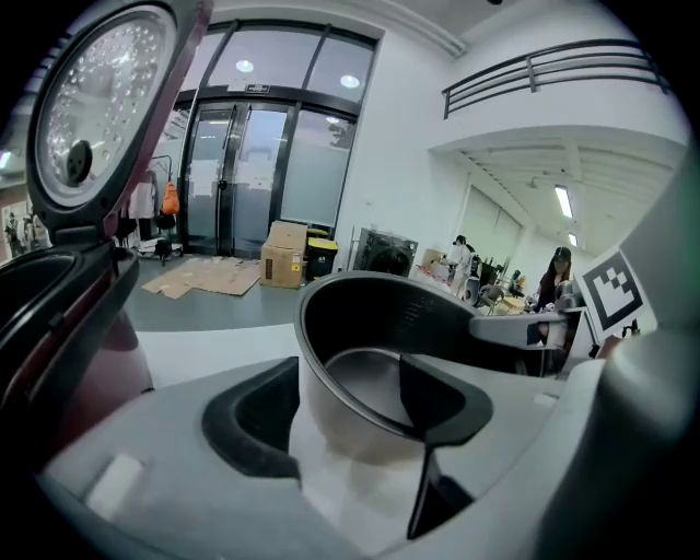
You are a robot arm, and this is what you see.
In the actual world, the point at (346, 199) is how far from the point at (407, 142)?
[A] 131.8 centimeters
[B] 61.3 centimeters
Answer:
A
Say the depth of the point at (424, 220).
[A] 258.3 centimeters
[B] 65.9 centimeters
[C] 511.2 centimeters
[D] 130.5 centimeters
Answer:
A
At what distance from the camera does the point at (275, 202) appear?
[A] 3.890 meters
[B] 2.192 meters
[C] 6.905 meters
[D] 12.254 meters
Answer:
B
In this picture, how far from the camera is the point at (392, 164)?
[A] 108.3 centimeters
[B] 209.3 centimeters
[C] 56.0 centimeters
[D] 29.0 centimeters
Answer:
B
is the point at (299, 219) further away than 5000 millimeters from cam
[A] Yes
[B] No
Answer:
B
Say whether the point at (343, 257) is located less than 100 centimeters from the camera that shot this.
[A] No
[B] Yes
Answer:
A
